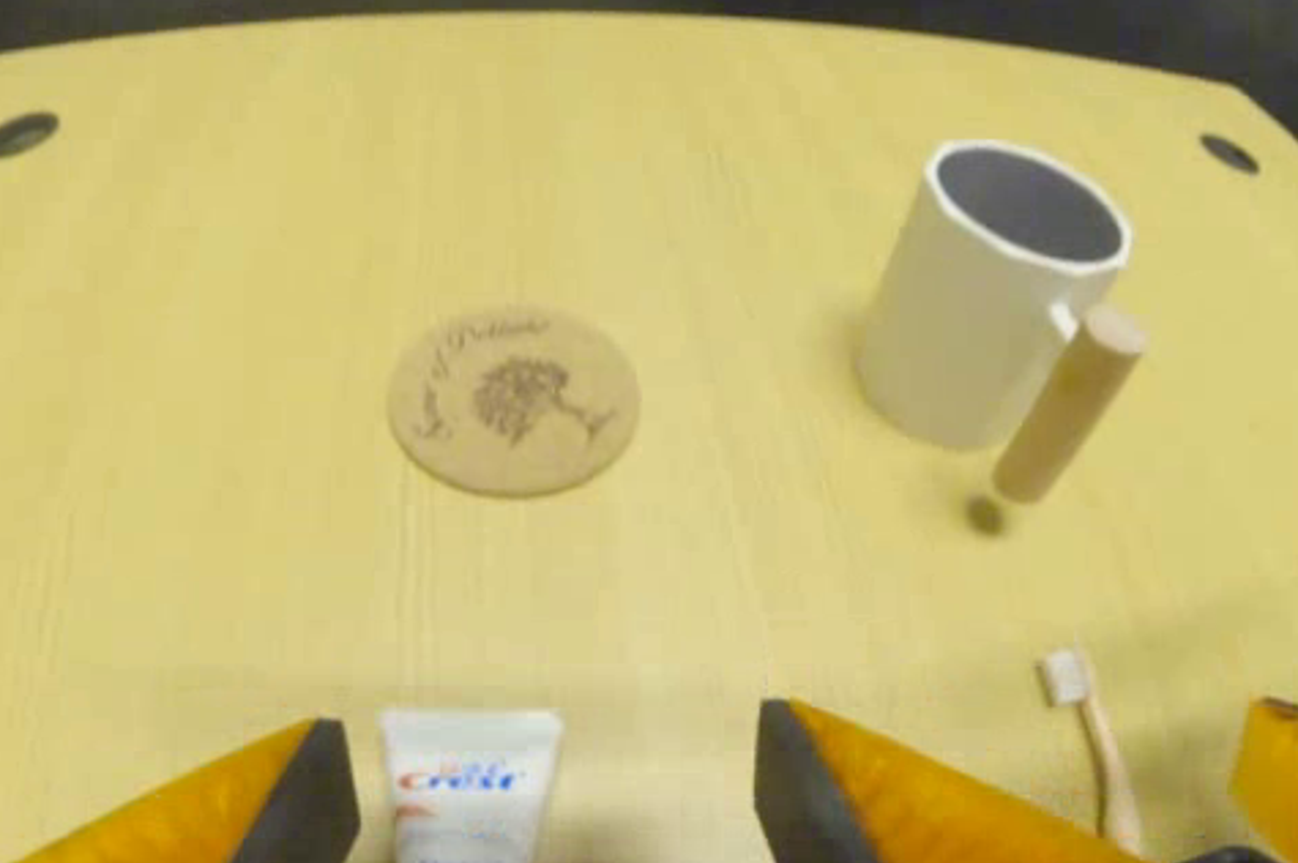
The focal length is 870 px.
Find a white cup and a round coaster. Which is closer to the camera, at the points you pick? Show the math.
White cup: pixel (1042, 263), depth ~ 24.6 cm
Round coaster: pixel (517, 380), depth ~ 33.9 cm
Compare the depths: 24.6 < 33.9
Closer: white cup
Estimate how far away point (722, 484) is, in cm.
30.5
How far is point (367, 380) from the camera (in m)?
0.338
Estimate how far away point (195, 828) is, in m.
0.098
